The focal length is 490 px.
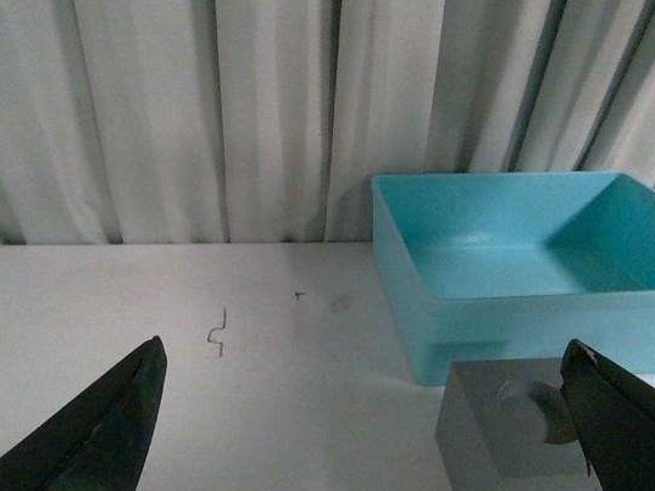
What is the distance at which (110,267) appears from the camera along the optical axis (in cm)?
57.2

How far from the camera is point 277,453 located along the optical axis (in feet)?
1.228

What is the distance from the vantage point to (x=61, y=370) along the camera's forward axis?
0.436 m

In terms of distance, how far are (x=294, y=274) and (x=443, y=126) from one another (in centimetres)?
24.3

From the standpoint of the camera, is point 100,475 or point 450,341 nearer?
point 100,475

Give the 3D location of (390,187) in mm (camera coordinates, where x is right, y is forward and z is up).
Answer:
(74, 572, 68)

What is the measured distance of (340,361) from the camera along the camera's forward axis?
458 millimetres

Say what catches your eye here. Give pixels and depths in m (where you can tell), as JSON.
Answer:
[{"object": "round-recess cube", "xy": [517, 442], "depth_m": 0.289}, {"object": "blue box", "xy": [505, 307]}]

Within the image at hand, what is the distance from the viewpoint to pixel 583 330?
40.2 cm

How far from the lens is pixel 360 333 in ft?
1.610

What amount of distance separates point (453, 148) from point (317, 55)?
7.79 inches

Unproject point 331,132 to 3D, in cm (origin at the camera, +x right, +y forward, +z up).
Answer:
(0.4, 54.3, 12.6)

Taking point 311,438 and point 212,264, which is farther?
point 212,264

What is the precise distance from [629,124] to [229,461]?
0.564 m

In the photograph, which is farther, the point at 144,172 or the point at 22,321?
the point at 144,172

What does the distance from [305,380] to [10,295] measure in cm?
34.7

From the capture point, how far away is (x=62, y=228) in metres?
0.589

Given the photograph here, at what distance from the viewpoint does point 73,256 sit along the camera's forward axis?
0.587m
